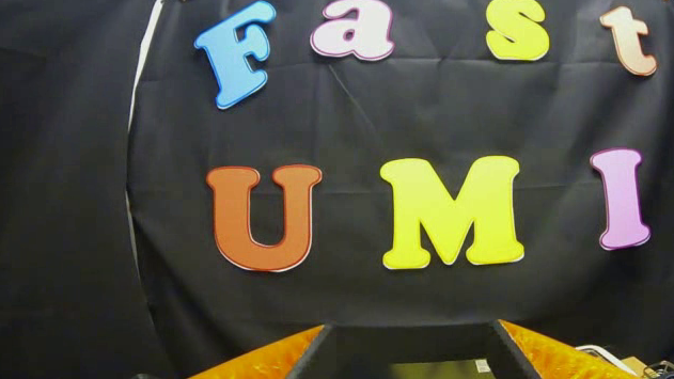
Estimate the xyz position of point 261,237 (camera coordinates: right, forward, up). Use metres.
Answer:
(-0.192, 0.828, -0.133)

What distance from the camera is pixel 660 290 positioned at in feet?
1.771

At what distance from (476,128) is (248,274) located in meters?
0.699

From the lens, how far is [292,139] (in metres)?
0.841

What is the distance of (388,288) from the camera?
74.5cm

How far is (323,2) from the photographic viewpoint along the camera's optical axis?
2.799 feet

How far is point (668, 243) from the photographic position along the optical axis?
55.0 cm

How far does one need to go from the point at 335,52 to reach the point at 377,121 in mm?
246

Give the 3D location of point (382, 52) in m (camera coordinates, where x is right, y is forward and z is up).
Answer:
(0.105, 0.821, 0.405)

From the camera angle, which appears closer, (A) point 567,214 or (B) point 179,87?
(A) point 567,214

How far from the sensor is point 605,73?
65.6 cm

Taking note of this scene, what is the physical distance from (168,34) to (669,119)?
4.972 feet

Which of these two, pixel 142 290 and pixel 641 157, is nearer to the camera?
pixel 641 157

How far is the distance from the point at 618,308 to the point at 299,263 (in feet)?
2.735

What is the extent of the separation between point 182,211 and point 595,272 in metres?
1.061

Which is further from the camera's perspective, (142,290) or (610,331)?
(142,290)

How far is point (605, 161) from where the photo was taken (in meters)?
0.643

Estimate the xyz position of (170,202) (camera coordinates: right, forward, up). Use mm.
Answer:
(-456, 844, -41)

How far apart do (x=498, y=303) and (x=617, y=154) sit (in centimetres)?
52.5

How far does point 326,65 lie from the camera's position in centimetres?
83.8

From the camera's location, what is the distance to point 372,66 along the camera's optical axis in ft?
2.683
